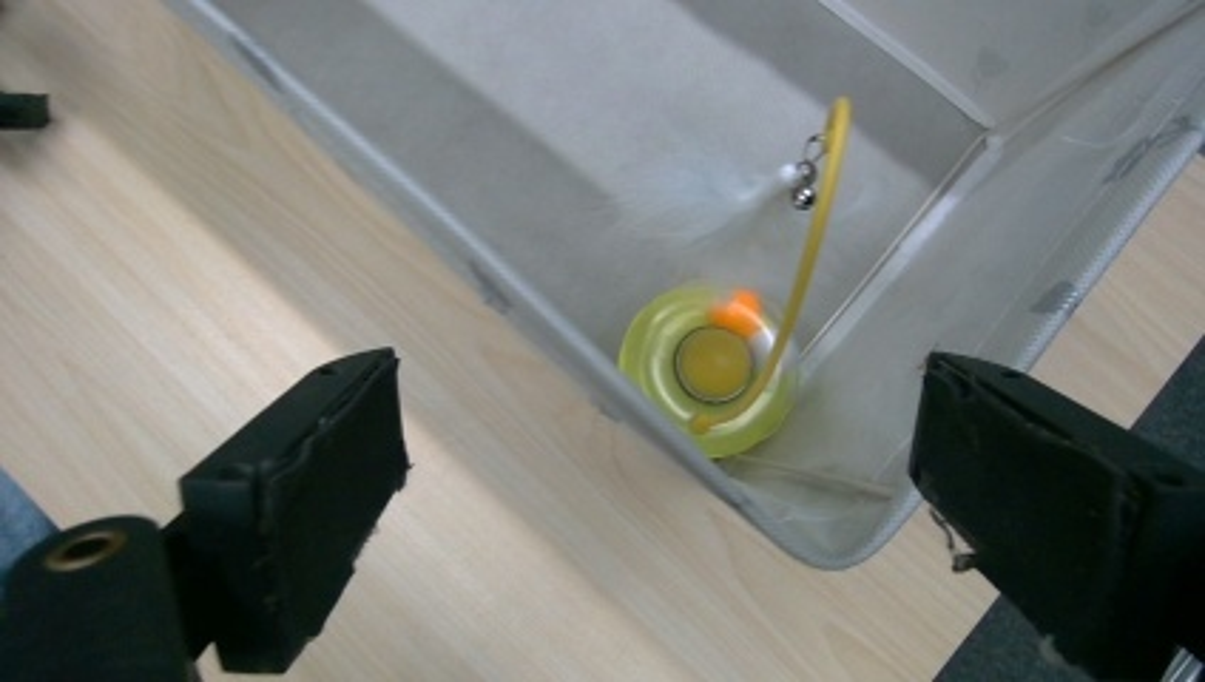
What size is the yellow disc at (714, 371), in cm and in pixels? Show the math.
True size ~ 3.6 cm
Edge pixels: (714, 328), (714, 402)
Size in the image = 402 - 328 = 74 px
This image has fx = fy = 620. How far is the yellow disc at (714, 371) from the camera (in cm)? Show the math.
Depth = focal length * true size / size in the image = 620 * 3.6 / 74 = 30.2 cm
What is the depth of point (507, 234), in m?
0.364
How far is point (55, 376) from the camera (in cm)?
36.9
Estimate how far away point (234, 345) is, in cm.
36.7
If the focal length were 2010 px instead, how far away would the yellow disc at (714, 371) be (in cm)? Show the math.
Depth = focal length * true size / size in the image = 2010 * 3.6 / 74 = 97.8 cm
